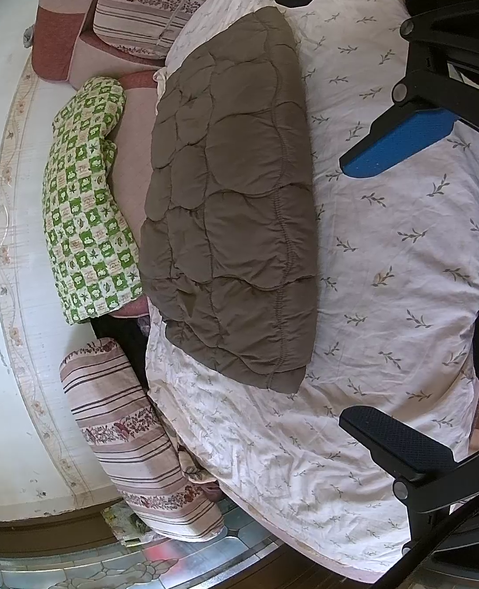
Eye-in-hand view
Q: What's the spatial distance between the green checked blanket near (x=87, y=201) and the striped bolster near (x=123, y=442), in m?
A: 0.679 metres
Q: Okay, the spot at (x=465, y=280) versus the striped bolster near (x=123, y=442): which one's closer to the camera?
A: the spot at (x=465, y=280)
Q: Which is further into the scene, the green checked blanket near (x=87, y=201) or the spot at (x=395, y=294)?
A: the green checked blanket near (x=87, y=201)
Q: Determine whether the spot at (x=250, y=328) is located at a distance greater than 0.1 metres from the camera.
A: yes
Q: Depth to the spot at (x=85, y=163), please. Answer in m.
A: 0.560 metres
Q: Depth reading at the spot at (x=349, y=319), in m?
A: 0.271 metres
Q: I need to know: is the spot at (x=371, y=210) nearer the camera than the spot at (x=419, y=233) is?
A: no
